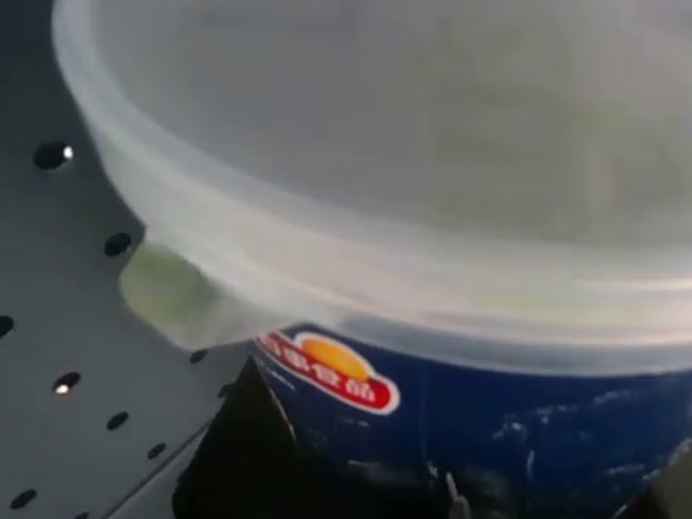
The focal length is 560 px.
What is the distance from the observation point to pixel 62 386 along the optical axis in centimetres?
12.4

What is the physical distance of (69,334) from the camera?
11.8cm

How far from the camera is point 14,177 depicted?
93 millimetres

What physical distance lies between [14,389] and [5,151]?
0.166 ft

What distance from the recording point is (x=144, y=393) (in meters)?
0.142

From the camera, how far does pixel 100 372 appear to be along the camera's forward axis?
0.422ft

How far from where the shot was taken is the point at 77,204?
0.335 ft

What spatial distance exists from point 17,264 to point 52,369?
0.090 feet

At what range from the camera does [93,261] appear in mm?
111

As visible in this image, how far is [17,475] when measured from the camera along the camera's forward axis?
0.127 m

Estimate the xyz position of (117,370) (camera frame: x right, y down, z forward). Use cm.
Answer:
(-5.1, 2.5, 13.2)

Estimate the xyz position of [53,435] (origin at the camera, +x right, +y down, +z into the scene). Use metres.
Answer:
(-0.063, 0.039, 0.130)

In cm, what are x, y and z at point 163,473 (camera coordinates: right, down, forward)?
(-5.1, 6.0, 16.4)

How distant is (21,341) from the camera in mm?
111
